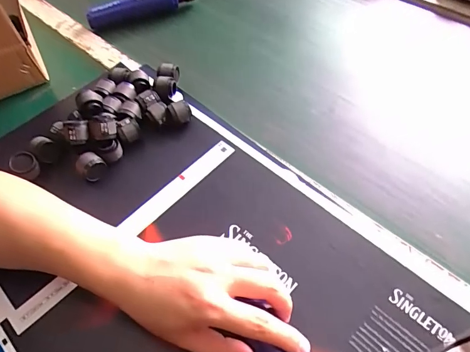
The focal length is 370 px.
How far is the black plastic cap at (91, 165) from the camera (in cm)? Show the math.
Edges: (79, 155), (102, 177)
True size ≈ 3.7 cm
Apparent size = √((102 - 79)² + (177 - 155)²) = 32 px
Distance from the camera = focal length × true size / apparent size = 370 × 3.7 / 32 = 42.8 cm
